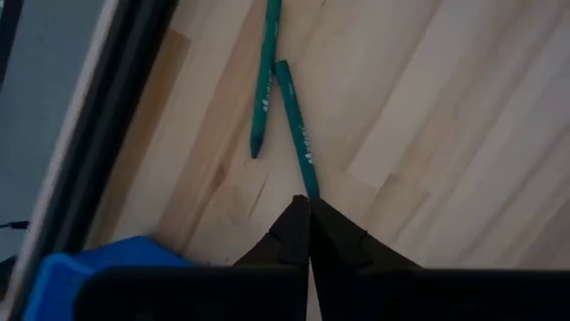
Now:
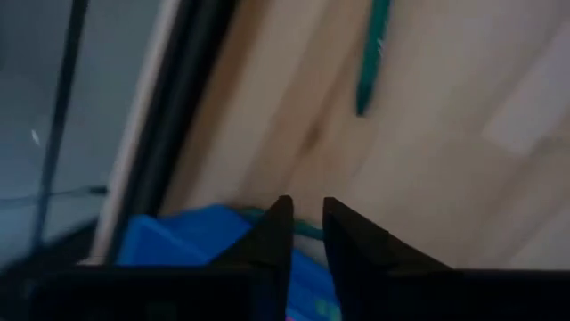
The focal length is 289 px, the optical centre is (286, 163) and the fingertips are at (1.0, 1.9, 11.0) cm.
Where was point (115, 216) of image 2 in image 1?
[33, 252]
